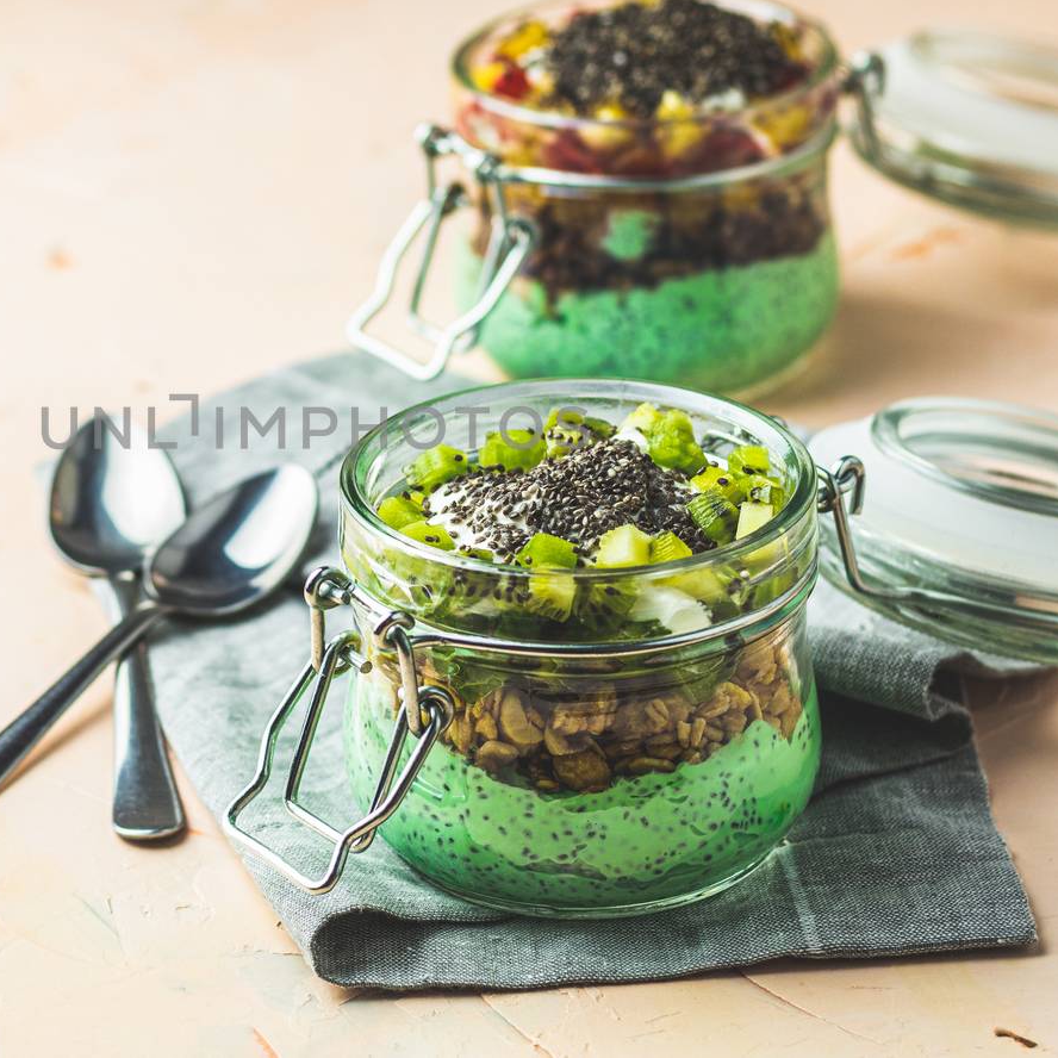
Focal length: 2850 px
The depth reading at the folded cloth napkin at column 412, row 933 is 531 mm.
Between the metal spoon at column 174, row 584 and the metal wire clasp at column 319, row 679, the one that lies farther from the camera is the metal spoon.
